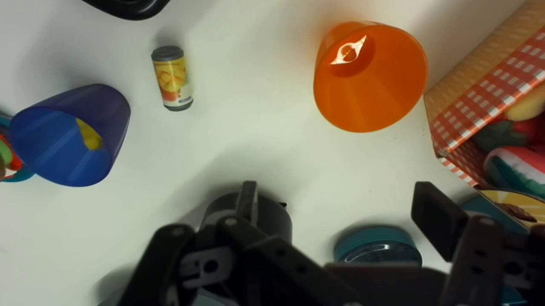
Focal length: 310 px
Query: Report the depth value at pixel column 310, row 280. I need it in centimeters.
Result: Looks like 8.1 cm.
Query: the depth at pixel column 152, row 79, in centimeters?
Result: The depth is 29.6 cm.
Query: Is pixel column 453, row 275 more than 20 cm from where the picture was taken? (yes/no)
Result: no
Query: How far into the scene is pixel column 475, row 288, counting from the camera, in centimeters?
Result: Maybe 7.6 cm.
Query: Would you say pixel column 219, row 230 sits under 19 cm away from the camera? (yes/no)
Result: yes
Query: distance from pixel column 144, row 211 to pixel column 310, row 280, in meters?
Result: The distance is about 0.364 m.
